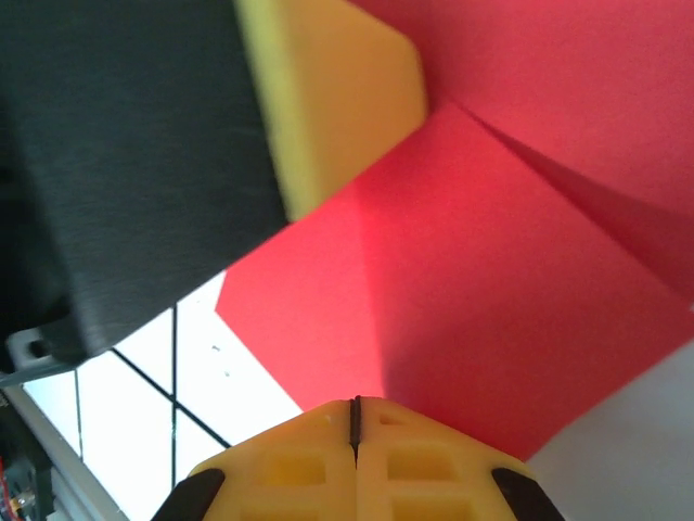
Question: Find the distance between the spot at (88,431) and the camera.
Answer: 24.6 cm

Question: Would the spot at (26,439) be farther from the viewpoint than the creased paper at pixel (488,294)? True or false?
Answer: True

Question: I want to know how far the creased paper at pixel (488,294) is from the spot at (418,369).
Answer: 2.5 cm

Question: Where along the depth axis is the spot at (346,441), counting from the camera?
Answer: 7.1 cm

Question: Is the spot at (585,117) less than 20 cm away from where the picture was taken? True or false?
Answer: True

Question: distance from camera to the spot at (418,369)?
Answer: 9.9 cm

